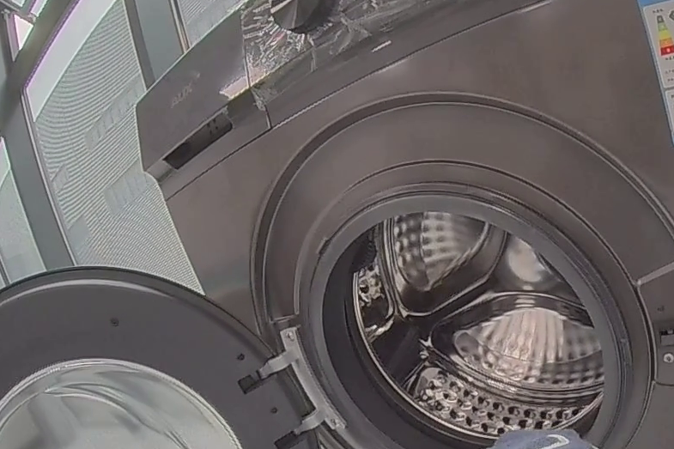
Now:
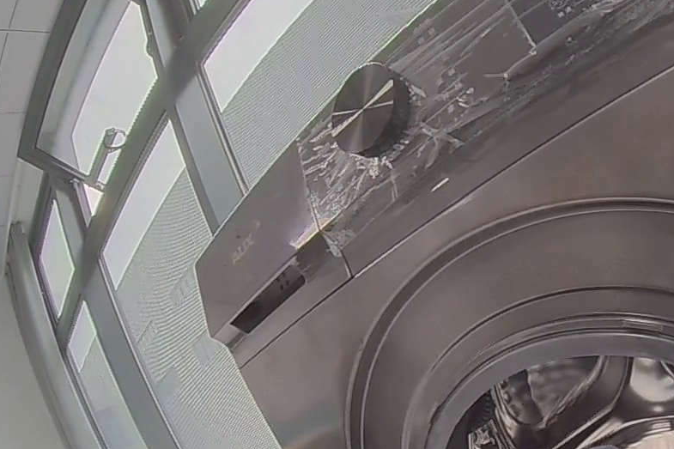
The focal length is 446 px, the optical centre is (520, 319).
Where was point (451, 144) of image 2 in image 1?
[361, 34]
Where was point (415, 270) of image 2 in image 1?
[321, 128]
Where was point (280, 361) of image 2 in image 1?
[202, 194]
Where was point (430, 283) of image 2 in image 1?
[331, 141]
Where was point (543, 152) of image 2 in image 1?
[428, 52]
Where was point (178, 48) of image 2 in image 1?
out of view
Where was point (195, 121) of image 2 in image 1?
out of view
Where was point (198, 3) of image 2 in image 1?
out of view
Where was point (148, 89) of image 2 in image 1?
out of view
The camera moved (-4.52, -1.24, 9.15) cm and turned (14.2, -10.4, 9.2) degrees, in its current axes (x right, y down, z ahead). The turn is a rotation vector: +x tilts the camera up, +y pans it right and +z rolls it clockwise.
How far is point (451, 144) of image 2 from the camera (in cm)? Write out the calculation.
Match in image 1: (361, 34)
Lens distortion: too large to triangulate
Depth ≈ 25.1 cm
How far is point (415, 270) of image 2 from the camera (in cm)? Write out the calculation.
Match in image 1: (321, 128)
Lens distortion: too large to triangulate
Depth ≈ 29.3 cm
